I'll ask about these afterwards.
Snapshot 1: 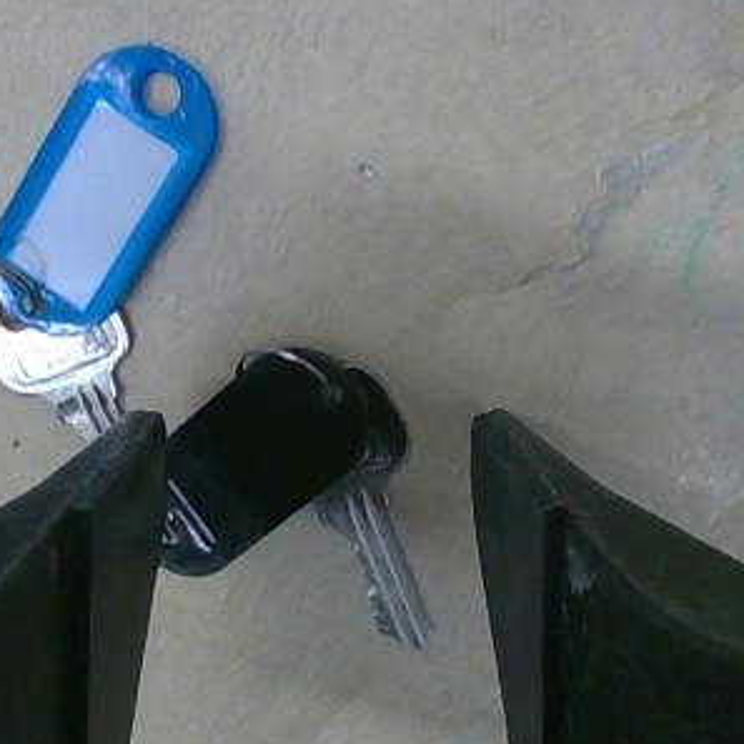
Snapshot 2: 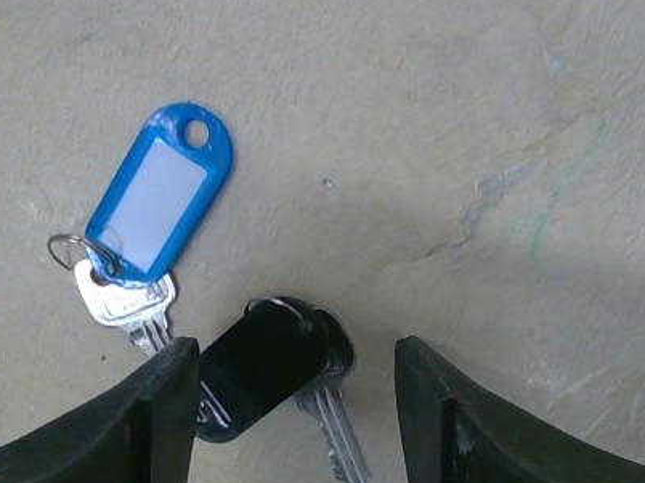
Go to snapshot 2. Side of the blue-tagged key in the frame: left.
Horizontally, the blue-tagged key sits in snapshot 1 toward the left.
